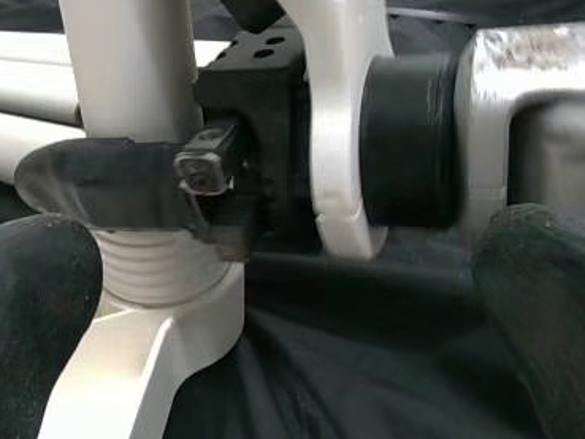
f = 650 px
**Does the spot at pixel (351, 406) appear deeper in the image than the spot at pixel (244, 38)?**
Yes

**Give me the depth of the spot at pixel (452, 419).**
8.5 inches from the camera.

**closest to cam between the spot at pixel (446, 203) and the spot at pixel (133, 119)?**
The spot at pixel (446, 203), by the look of it.

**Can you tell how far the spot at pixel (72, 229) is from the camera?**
Maybe 3.6 inches.

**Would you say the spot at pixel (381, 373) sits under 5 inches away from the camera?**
No

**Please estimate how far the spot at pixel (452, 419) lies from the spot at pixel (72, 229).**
Straight line: 6.3 inches.

